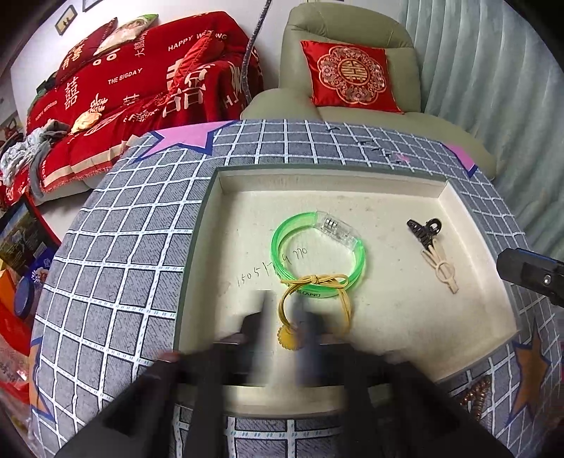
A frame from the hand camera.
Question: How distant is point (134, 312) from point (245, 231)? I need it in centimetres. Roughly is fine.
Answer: Approximately 12 cm.

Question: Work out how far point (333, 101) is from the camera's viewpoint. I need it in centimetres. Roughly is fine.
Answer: Point (333, 101) sits about 73 cm away.

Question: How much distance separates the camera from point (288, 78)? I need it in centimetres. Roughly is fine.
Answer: Estimated at 82 cm.

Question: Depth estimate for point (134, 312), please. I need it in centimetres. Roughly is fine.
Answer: It's about 14 cm away.

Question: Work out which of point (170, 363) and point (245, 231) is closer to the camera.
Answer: That's point (170, 363).

